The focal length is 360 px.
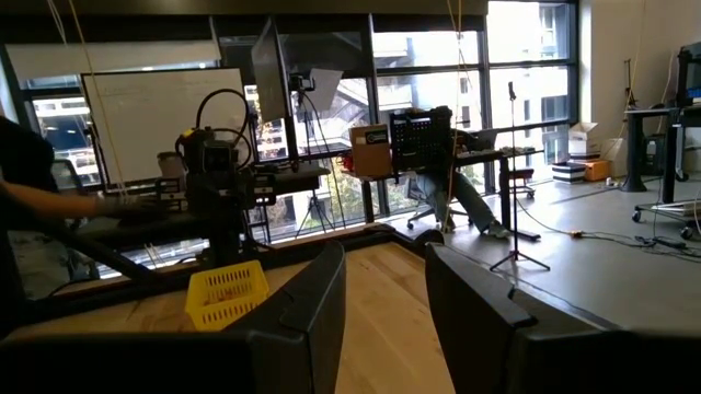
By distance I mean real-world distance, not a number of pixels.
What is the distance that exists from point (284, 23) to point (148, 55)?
128.4 cm

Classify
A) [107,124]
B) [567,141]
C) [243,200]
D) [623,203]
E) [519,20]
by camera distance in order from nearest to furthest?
[243,200]
[107,124]
[623,203]
[519,20]
[567,141]

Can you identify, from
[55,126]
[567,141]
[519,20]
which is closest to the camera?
[55,126]

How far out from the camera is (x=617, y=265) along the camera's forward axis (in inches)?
96.50

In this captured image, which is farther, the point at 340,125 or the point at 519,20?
the point at 519,20

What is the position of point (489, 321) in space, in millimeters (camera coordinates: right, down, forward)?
(24, 23, 66)

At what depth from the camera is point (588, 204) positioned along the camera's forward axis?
12.795 ft

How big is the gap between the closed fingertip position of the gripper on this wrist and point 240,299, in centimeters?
44.4

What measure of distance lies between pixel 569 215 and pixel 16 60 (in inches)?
204.67

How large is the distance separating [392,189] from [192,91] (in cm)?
223.4

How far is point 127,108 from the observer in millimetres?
2848

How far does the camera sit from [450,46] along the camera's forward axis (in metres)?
4.054

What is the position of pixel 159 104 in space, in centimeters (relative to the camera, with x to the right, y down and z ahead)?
(-163.8, -76.7, 290.8)

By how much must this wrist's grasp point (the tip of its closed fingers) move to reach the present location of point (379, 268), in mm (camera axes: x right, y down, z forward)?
(32, 120, 582)

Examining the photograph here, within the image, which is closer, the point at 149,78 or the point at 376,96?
the point at 149,78

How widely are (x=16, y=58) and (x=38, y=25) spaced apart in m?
0.327

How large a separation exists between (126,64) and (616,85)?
18.265 ft

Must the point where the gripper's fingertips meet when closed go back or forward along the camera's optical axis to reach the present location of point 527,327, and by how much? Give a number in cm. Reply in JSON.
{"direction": "back", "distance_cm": 5.0}

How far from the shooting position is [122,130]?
2855 mm

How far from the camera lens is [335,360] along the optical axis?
0.083m

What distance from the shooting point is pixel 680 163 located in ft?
11.844

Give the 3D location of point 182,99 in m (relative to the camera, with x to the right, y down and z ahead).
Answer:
(-1.471, -0.825, 2.958)

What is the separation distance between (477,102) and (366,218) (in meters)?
2.310

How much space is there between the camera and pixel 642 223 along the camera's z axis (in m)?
3.126

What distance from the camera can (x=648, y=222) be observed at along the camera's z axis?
3126 mm

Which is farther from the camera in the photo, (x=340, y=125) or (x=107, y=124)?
(x=340, y=125)

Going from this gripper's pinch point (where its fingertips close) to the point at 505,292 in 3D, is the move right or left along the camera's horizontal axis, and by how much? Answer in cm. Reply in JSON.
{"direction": "right", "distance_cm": 2.0}
